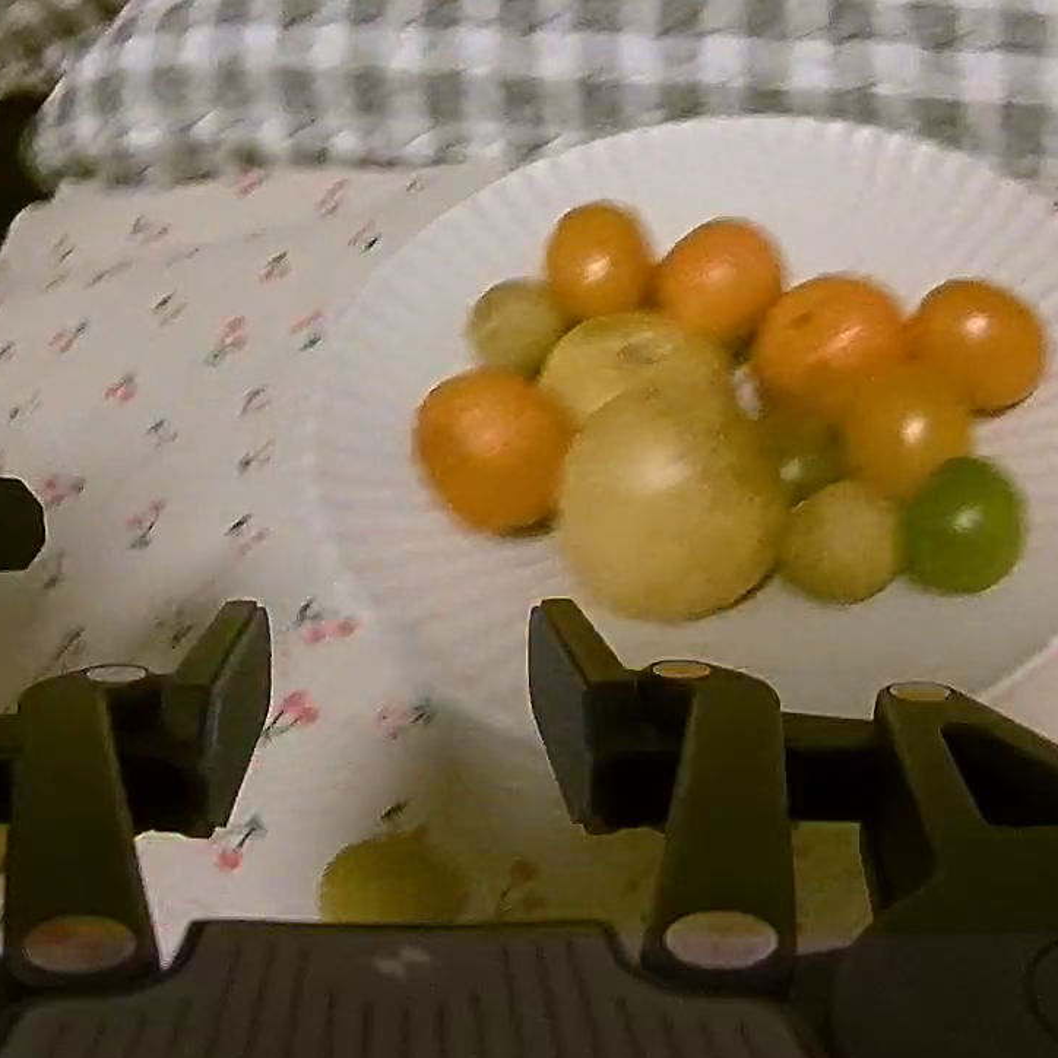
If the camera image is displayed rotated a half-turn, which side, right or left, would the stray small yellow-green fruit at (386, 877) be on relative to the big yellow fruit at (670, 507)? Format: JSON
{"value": "right"}
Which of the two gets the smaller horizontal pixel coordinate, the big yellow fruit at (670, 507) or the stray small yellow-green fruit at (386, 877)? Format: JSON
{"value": "the stray small yellow-green fruit"}
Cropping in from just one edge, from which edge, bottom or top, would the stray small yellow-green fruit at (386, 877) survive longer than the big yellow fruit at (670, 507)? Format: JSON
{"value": "top"}
